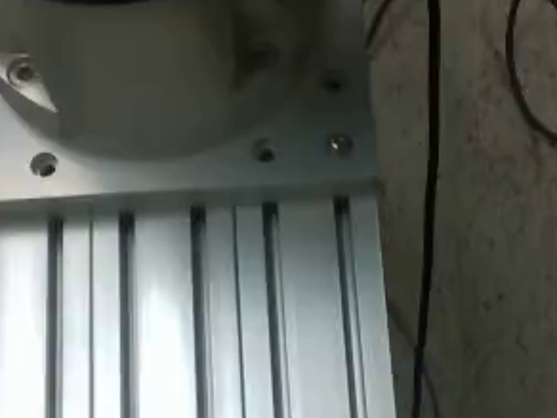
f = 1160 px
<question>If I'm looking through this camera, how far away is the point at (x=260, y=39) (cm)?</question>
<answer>The camera is separated from the point at (x=260, y=39) by 43.1 centimeters.</answer>
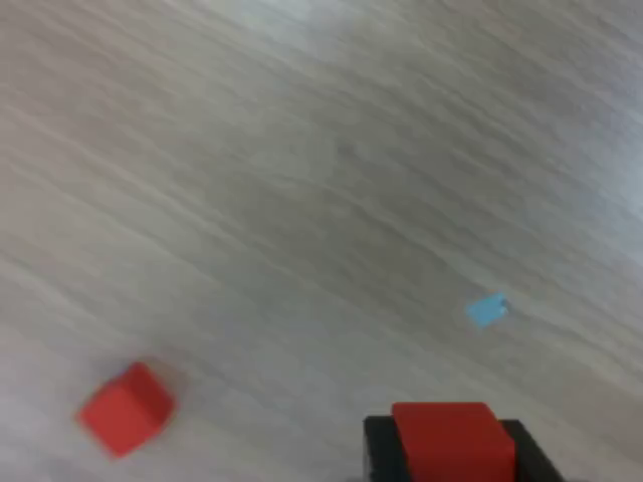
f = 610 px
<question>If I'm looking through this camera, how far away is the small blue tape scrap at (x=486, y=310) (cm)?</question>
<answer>The camera is separated from the small blue tape scrap at (x=486, y=310) by 25.5 centimeters.</answer>
